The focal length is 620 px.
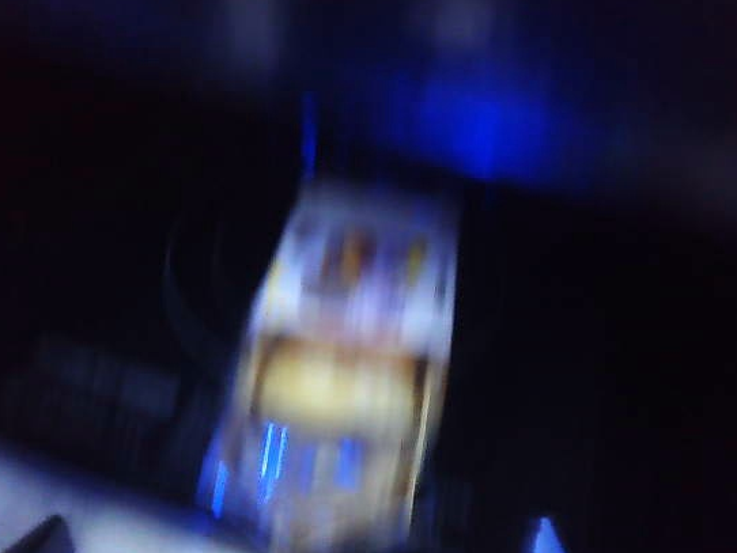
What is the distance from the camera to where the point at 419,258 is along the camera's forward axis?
0.695 ft

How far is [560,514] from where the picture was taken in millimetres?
218

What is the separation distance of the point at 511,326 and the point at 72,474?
0.180 m

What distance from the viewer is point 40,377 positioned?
0.791ft

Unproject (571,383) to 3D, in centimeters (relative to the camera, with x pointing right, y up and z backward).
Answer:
(8.2, -4.3, -25.2)

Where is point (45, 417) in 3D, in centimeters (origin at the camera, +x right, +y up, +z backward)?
(-12.1, -5.3, -23.2)

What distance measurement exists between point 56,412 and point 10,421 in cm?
1.7

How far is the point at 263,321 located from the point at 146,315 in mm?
86

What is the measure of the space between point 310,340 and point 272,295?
0.065 feet

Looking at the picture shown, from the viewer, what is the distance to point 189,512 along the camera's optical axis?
21.3 centimetres

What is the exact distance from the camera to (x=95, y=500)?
0.217 metres

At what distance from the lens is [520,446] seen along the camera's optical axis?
0.235 m

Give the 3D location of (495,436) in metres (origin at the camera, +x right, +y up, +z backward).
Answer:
(0.049, -0.061, -0.237)

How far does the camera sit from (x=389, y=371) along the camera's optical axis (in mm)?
193

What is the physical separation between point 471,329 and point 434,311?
0.237ft

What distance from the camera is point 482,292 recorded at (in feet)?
0.897

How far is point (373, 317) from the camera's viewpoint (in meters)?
0.197
